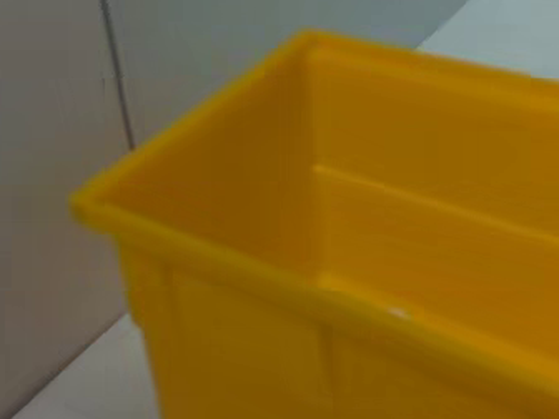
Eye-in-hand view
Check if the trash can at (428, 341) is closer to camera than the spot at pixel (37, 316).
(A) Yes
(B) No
A
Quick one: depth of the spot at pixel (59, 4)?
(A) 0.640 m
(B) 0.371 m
B
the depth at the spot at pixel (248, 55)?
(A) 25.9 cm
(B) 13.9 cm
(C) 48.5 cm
C
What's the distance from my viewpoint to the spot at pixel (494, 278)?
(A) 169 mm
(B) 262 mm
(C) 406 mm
C
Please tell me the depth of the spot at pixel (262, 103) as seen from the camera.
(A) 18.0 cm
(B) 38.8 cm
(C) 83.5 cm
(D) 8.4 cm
B
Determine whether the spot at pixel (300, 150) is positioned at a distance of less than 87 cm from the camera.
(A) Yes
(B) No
A
